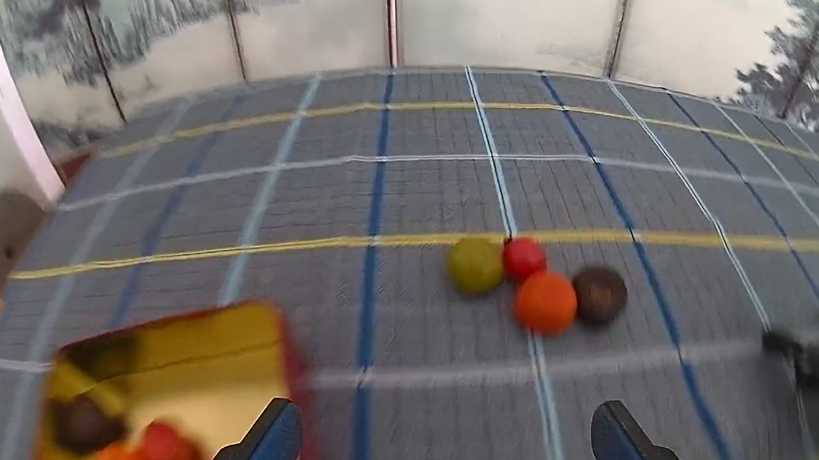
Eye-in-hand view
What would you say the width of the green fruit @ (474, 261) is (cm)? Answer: I'd say 3.4 cm.
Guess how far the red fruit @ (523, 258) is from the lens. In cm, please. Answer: Roughly 26.3 cm.
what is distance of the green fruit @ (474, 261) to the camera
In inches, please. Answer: Maybe 10.0 in.
